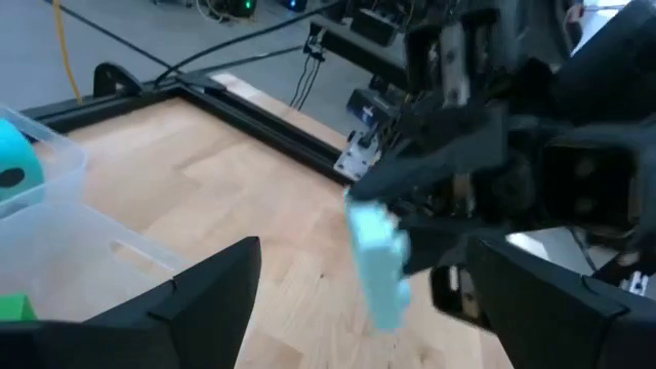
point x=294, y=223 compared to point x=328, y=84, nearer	point x=294, y=223
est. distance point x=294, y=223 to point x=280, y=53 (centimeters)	383.4
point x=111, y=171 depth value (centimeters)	35.7
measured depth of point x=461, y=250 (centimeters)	16.7
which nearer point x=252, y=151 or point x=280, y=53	point x=252, y=151
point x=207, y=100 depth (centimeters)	53.0
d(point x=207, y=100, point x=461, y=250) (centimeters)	48.0
